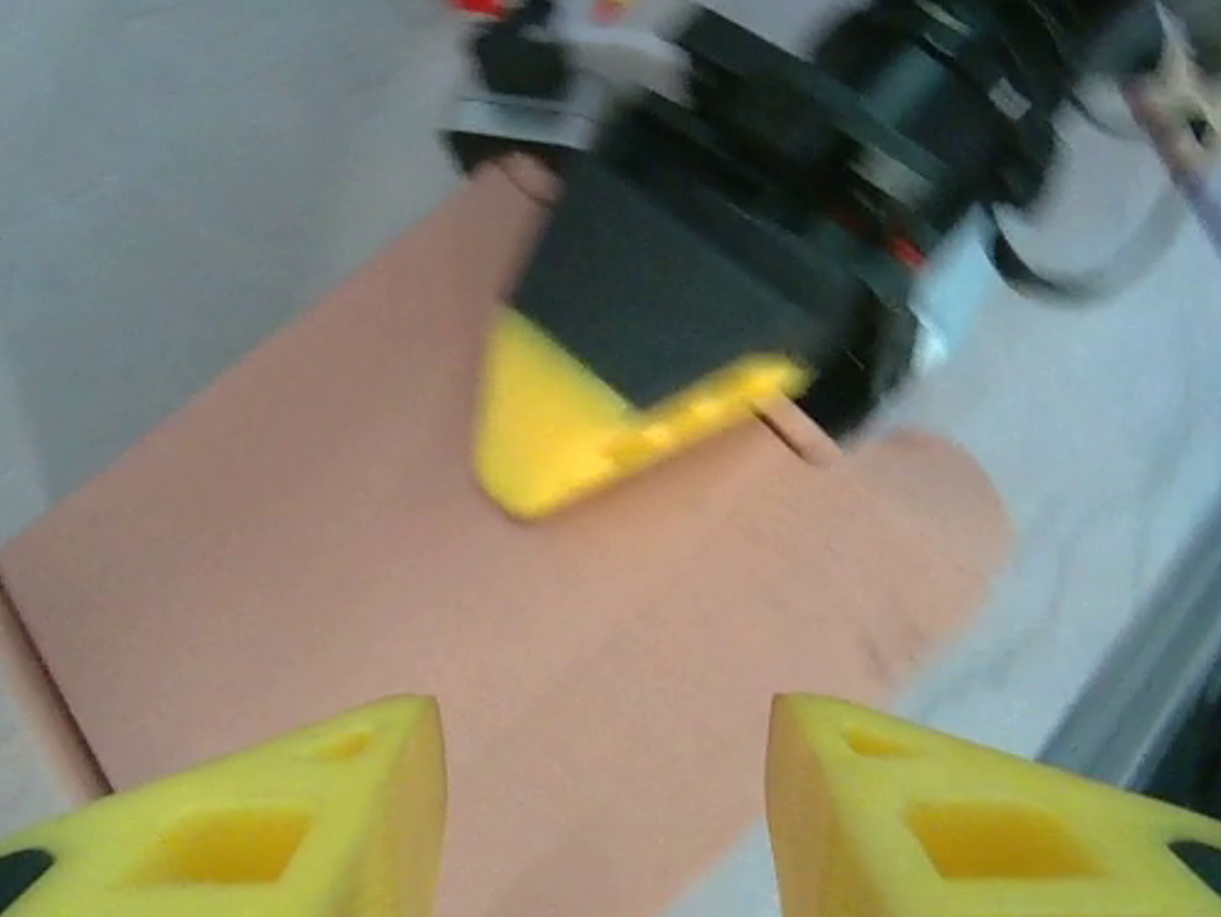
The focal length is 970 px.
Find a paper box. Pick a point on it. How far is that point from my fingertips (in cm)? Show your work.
Where the fingertips would meet: at (607, 748), depth ≈ 9.3 cm
Paper box: at (441, 601), depth ≈ 18.4 cm
Ahead = object depth − fingertip depth = 18.4 − 9.3 = 9.1 cm
Right of the fingertips ≈ -3.1 cm
Down from the fingertips ≈ 0.7 cm
Distance = √(ahead² + right² + down²) = √(9.1² + (-3.1)² + 0.7²) = 9.6 cm
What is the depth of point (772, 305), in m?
0.17
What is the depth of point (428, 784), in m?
0.09
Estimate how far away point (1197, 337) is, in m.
0.56
